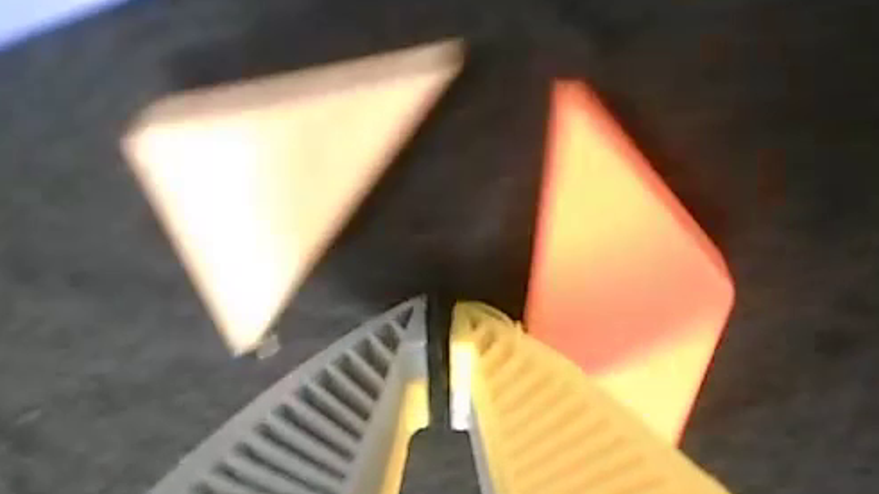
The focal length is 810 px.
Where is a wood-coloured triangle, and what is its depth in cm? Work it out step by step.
Location: (276, 170)
Endpoints: (197, 90), (357, 205)
Span in the image = √((357 - 197)² + (205 - 90)²) = 197 px
Actual span ≈ 2.6 cm
Distance = focal length × actual span / span in the image = 810 × 2.6 / 197 = 10.7 cm
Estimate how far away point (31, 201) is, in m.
0.112
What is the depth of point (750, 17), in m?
0.103
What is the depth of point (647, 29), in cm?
10.3
